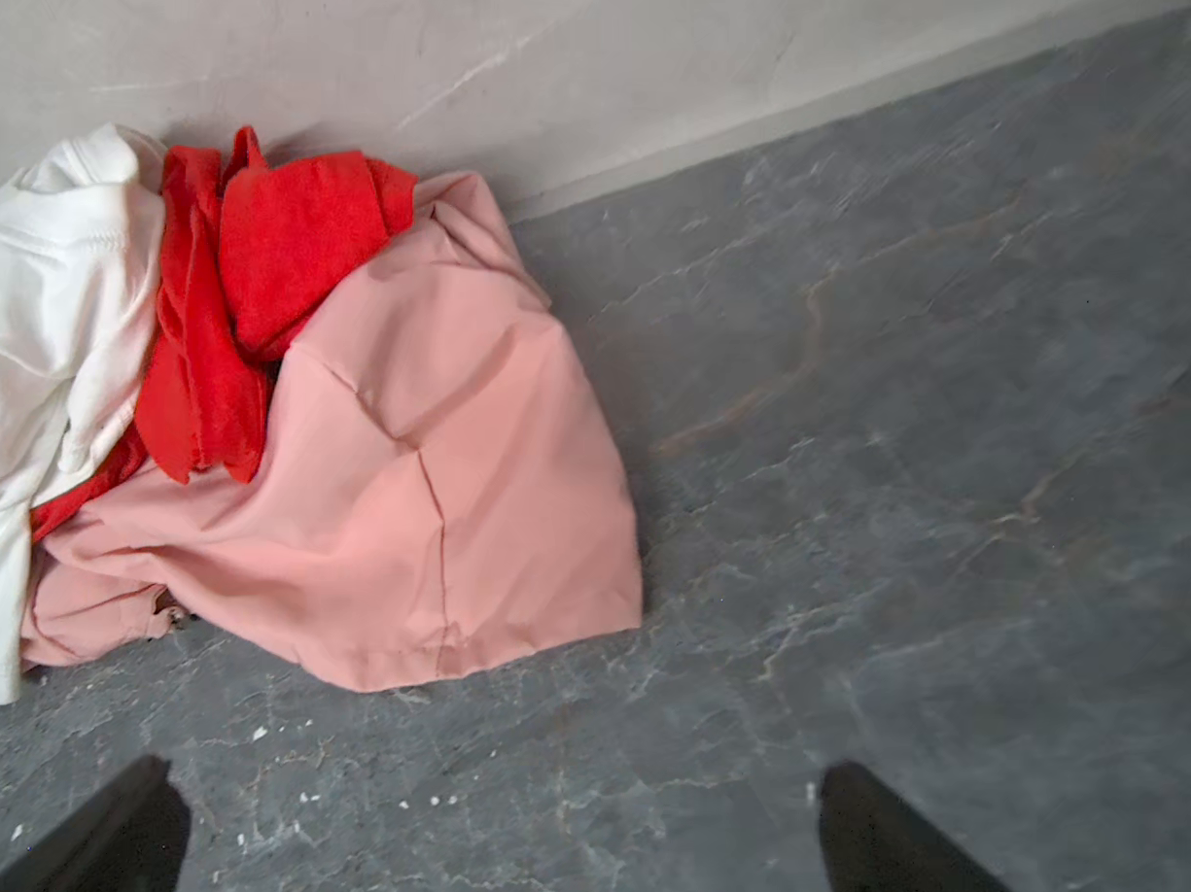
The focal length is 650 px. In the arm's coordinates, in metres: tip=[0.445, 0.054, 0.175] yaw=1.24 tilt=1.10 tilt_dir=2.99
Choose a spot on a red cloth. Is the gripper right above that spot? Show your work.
Red cloth: at (269, 235)
Going straight down, the gripper lands at: (659, 852)
Gap right in the image ≈ -0.104 m
Gap up in the image ≈ 0.189 m
Image right, in the arm's axes = (cos(yaw), sin(yaw)) = (cos(1.24), sin(1.24)) = (0.325, 0.946)
Image up, in the arm's axes = (-sin(yaw), cos(yaw)) = (-0.946, 0.325)
Move = gap right × image right + gap up × image up = -0.104 × (0.325, 0.946) + 0.189 × (-0.946, 0.325) = (-0.213, -0.037) m
Target = tip + move = (0.445, 0.054) + (-0.213, -0.037) = (0.232, 0.017) m
Length of the move = √((-0.213)² + (-0.037)²) = 0.216 m
Lined up (within 0.02 m)? 0.216 ≥ 0.02, so no
